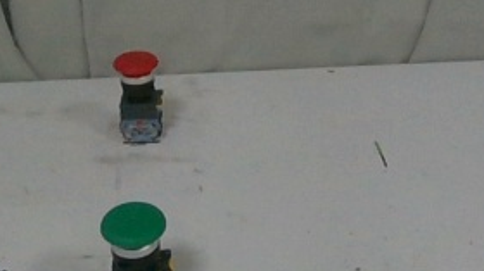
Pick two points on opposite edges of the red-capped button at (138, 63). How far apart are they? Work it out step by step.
Actual size ≈ 3.6 cm
Opposite edges: (114, 63), (158, 63)
Apparent size = 158 − 114 = 44 px
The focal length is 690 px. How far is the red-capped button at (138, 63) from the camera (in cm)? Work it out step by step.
Depth = focal length × actual size / apparent size = 690 × 3.6 / 44 = 56.5 cm
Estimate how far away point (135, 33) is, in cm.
68.0
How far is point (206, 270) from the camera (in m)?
0.471
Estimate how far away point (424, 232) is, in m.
0.500
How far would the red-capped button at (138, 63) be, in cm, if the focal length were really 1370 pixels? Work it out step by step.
Depth = focal length × actual size / apparent size = 1370 × 3.6 / 44 = 112.1 cm
